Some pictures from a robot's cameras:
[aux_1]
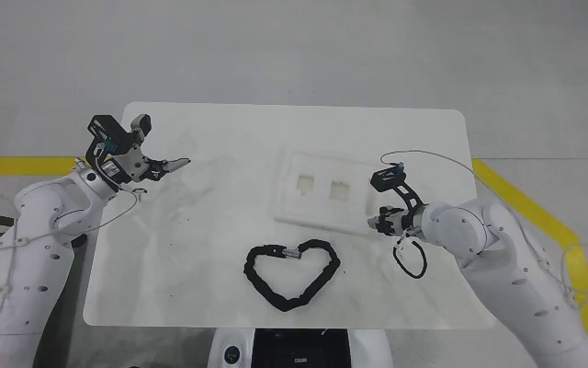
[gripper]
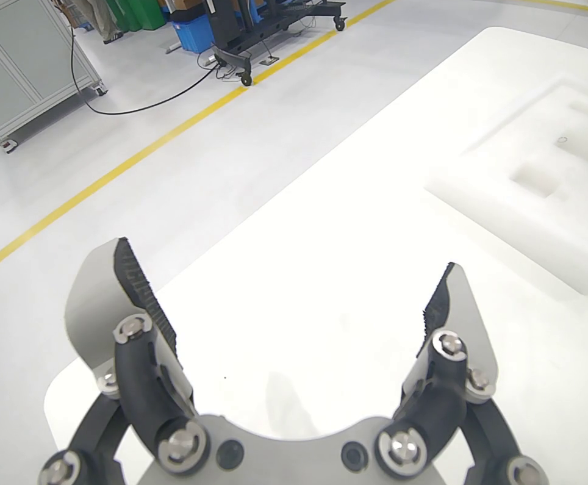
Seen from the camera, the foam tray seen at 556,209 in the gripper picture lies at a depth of 27.8 centimeters.
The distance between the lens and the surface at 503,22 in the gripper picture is 195.1 centimeters.
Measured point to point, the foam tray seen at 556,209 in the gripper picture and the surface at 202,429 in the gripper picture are 36.3 centimeters apart.
